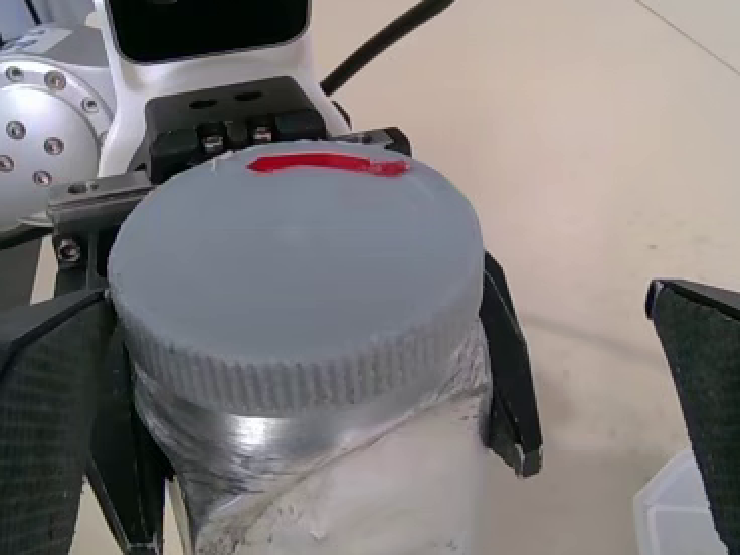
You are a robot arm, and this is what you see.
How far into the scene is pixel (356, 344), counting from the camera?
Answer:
About 0.086 m from the camera.
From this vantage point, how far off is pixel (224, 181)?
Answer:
Its depth is about 0.115 m.
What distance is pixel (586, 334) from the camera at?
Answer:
The camera is 0.309 m from pixel (586, 334).
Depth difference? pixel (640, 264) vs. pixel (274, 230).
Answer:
About 0.232 m further away.
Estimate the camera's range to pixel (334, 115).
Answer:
The depth is 0.189 m.
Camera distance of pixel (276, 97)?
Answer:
Its depth is about 0.175 m.
